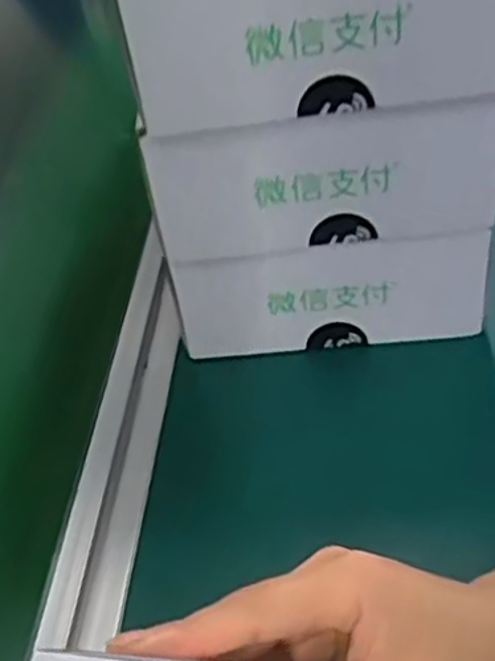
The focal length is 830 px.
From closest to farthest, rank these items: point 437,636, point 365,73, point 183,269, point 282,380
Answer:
point 437,636, point 365,73, point 183,269, point 282,380

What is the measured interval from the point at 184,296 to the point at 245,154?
0.099 meters

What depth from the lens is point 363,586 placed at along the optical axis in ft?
0.892

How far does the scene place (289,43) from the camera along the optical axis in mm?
411

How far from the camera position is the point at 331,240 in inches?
19.06

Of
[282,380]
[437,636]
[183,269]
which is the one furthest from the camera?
[282,380]

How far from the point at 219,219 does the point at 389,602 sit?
26.1 centimetres

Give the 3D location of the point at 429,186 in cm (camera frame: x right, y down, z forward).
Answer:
(9.6, -7.5, 45.8)

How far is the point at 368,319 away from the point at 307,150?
0.120 m

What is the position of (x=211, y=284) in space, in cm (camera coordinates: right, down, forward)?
(-2.1, -2.6, 50.5)

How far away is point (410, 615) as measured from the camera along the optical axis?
0.272 metres

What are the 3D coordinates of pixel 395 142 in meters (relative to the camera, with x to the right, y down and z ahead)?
(0.075, -0.093, 0.441)

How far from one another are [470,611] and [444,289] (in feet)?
0.835

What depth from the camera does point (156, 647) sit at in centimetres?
24.3

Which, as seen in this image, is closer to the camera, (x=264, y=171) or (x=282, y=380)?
(x=264, y=171)

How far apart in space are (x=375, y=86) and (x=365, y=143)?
0.027 metres

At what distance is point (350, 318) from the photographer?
1.712ft

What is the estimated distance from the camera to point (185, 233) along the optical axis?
0.480 meters

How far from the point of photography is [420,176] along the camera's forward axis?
455mm

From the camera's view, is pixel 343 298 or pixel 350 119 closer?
pixel 350 119

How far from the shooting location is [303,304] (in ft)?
1.692

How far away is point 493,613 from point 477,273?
0.831ft

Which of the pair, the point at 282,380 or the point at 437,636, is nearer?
the point at 437,636
